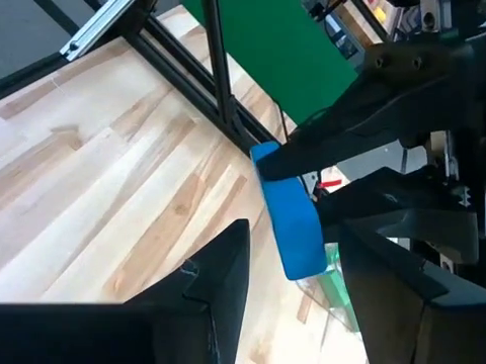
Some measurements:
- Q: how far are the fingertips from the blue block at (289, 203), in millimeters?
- 11 millimeters, roughly.
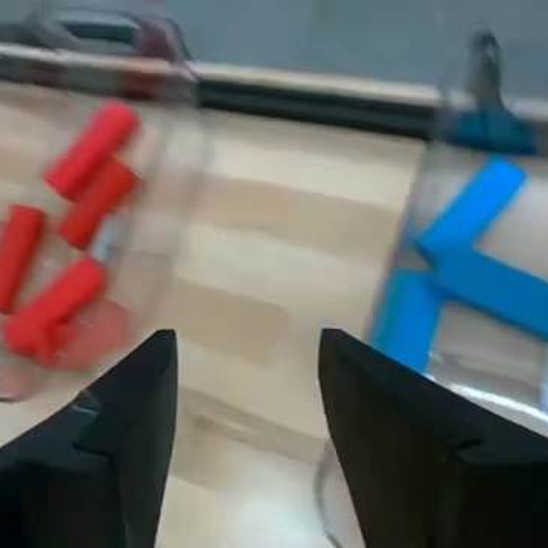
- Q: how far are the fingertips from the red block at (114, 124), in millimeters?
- 338 millimeters, roughly.
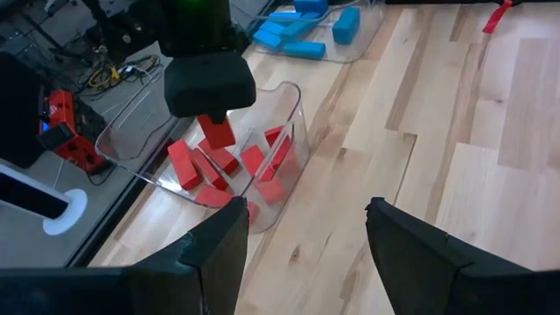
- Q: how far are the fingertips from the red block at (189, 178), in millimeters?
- 332 millimeters, roughly.
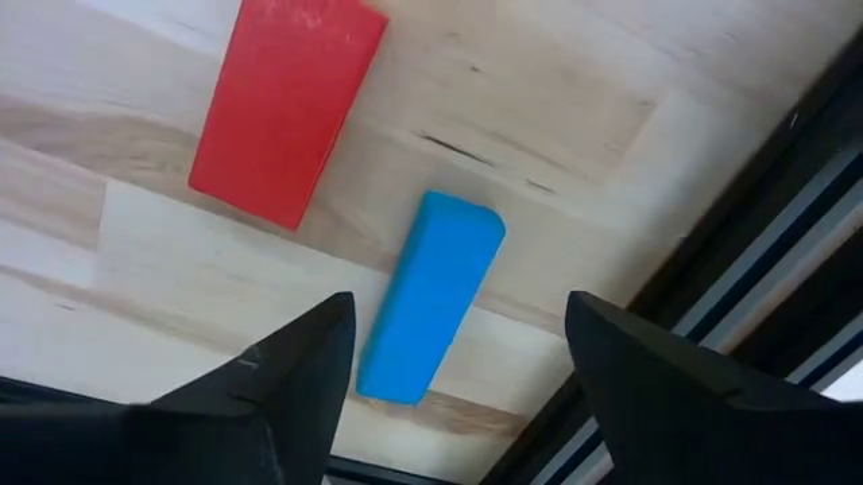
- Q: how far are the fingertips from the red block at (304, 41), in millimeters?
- 73 millimeters, roughly.
